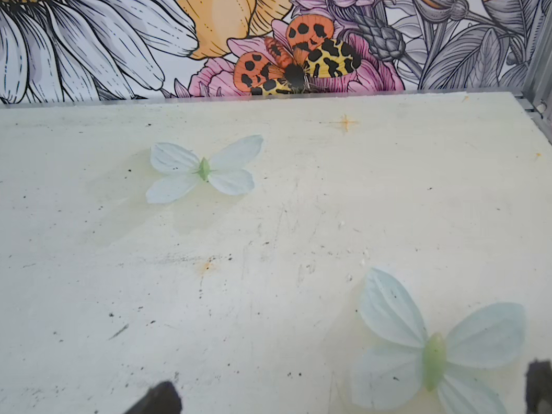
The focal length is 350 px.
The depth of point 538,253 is 21.5 centimetres.
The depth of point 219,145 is 35.5 centimetres.
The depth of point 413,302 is 21.1 centimetres.
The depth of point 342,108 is 36.7 centimetres.
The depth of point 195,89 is 45.1 centimetres.
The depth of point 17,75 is 46.7 centimetres.
